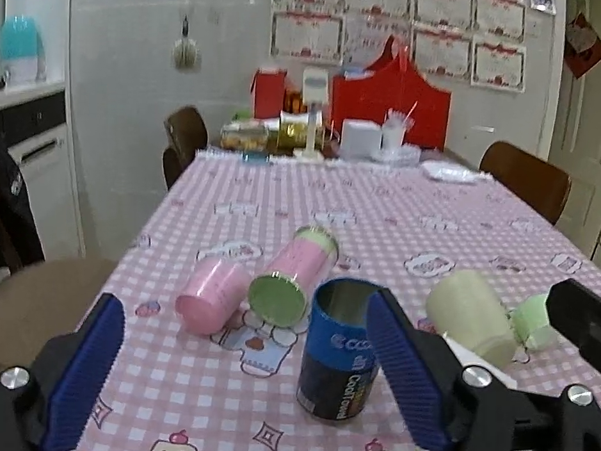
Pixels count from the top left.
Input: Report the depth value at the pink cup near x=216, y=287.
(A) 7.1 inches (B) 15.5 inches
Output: B
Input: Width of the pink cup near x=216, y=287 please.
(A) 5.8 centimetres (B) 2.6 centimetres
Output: A
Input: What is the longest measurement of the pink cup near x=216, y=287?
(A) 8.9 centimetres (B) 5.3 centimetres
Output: A
